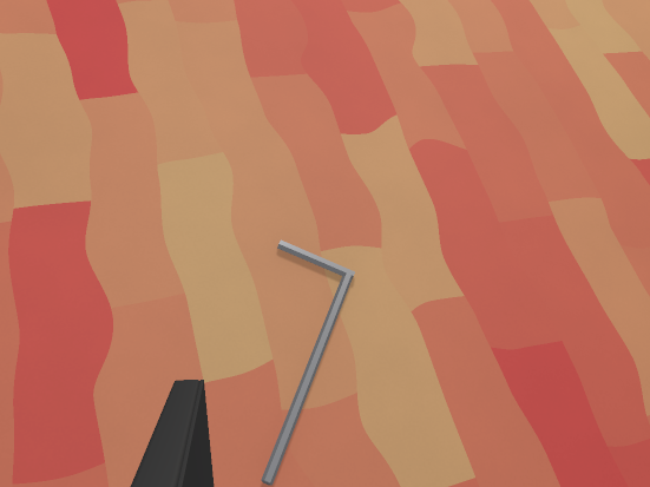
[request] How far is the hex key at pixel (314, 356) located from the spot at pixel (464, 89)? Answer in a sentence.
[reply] Measured point to point, the hex key at pixel (314, 356) and the spot at pixel (464, 89) are 14.4 cm apart.
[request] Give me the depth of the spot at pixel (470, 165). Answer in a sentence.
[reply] Relative to the camera, the spot at pixel (470, 165) sits at a depth of 25.2 cm.
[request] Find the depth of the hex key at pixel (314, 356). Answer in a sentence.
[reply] In this image, the depth of the hex key at pixel (314, 356) is roughly 19.3 cm.
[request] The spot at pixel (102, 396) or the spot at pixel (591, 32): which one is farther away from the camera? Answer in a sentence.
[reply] Of the pair the spot at pixel (102, 396) and the spot at pixel (591, 32), the one farther out is the spot at pixel (591, 32).
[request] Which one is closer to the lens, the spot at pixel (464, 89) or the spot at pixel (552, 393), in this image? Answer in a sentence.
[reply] In the depth comparison of the spot at pixel (464, 89) and the spot at pixel (552, 393), the closer one is the spot at pixel (552, 393).
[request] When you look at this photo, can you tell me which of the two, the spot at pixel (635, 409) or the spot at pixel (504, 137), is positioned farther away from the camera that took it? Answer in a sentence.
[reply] Comparing the spot at pixel (635, 409) with the spot at pixel (504, 137), the object at greater depth is the spot at pixel (504, 137).
